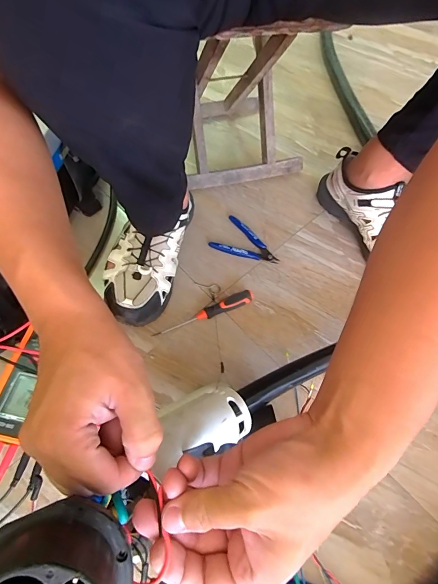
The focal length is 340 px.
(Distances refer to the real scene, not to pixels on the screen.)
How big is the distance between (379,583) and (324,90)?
96.7 centimetres

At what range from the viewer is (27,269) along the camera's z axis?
0.223 m

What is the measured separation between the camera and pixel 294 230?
2.095ft

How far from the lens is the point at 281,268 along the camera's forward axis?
59.6cm

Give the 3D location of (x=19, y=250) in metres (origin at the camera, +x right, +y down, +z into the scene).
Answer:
(-0.132, -0.027, 0.223)

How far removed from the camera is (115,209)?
2.034 feet

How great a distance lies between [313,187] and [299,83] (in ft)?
1.229

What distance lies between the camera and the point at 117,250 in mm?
527

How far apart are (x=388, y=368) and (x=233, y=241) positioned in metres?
0.437

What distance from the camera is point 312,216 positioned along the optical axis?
658 millimetres

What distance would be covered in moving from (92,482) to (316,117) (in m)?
0.864

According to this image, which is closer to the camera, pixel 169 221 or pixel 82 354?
pixel 82 354

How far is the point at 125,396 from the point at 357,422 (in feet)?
0.458

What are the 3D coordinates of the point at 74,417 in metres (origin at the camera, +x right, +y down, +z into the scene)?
(-0.082, 0.072, 0.192)

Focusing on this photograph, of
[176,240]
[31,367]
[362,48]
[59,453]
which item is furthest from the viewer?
[362,48]

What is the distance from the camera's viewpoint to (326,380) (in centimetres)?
23.3

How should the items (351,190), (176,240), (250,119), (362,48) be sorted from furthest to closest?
(362,48) → (250,119) → (351,190) → (176,240)

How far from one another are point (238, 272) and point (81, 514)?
451 mm

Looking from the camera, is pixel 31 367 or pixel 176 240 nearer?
pixel 31 367

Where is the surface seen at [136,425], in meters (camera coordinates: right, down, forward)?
(-0.050, 0.080, 0.203)

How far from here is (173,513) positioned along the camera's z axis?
7.82 inches

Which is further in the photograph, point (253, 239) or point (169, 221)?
point (253, 239)

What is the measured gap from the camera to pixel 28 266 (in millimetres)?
223
